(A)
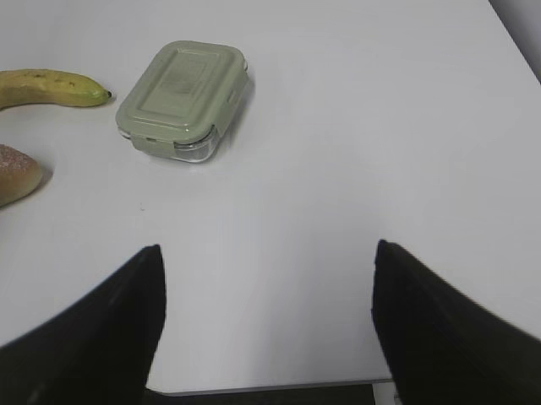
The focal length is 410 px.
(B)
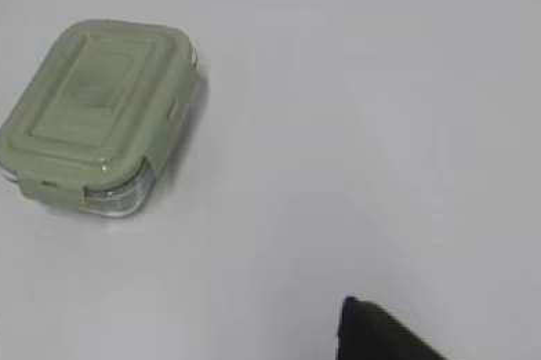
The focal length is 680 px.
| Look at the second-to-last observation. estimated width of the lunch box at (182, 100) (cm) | 10.9 |
